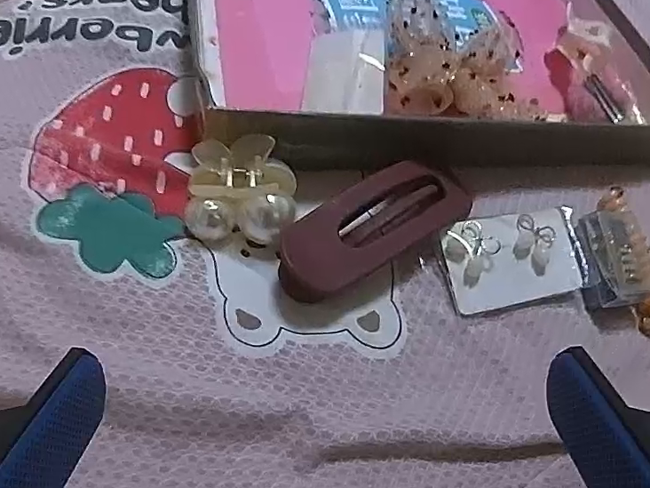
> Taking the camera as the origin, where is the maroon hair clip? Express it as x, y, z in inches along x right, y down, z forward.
1.2, 0.0, 8.7
